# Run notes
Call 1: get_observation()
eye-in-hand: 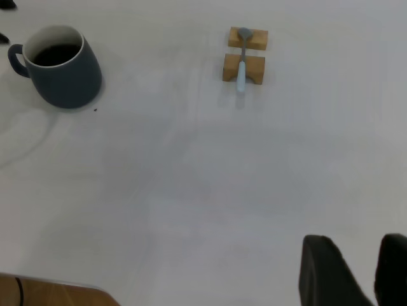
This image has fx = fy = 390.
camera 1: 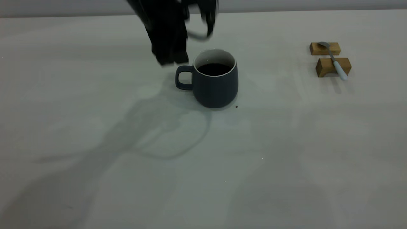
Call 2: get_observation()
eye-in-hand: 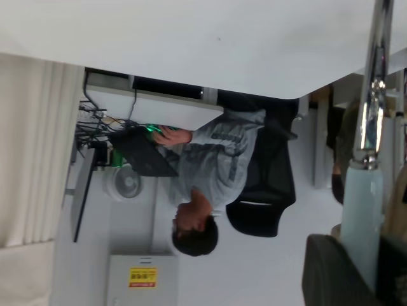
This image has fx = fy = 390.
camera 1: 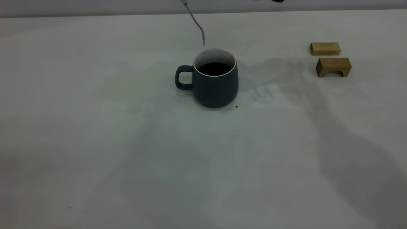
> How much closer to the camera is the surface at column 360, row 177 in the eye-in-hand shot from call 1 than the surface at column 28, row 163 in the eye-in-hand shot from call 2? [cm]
22.8 cm
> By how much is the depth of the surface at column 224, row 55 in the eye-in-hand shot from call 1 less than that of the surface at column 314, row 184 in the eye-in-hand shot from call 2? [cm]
314.6 cm
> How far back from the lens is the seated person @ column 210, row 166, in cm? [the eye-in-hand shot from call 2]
210.7 cm
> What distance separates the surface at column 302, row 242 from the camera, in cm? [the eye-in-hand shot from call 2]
379.7 cm
